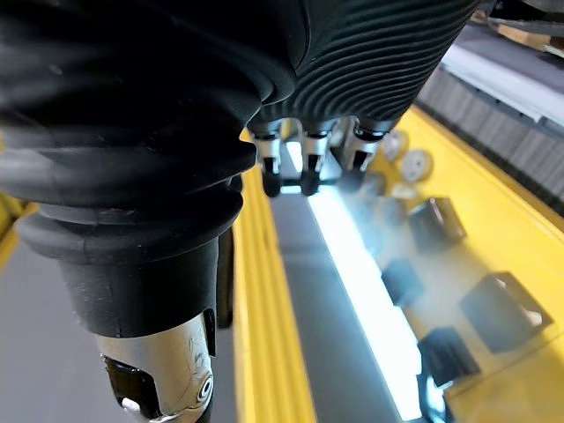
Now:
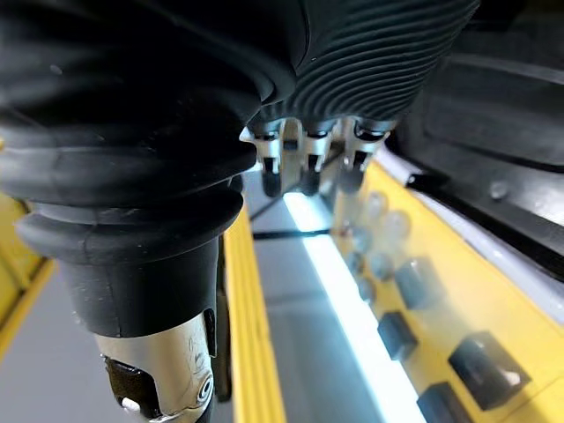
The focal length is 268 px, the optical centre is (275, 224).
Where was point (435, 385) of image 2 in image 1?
[439, 329]
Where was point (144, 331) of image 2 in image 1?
on the gripper
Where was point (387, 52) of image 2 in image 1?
on the gripper
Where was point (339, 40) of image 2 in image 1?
on the gripper
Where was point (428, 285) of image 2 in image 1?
[445, 228]
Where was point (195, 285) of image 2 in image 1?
on the gripper
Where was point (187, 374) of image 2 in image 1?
on the gripper
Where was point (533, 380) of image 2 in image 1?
[555, 322]
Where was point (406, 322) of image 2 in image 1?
[414, 268]
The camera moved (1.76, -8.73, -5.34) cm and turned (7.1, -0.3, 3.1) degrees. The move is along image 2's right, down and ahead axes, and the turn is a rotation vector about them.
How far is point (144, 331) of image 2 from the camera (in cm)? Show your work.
In image 1: it moves with the camera, so can't triangulate
Depth ≈ 6.9 cm
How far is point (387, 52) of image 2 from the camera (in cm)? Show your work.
In image 1: it moves with the camera, so can't triangulate
Depth ≈ 7.8 cm
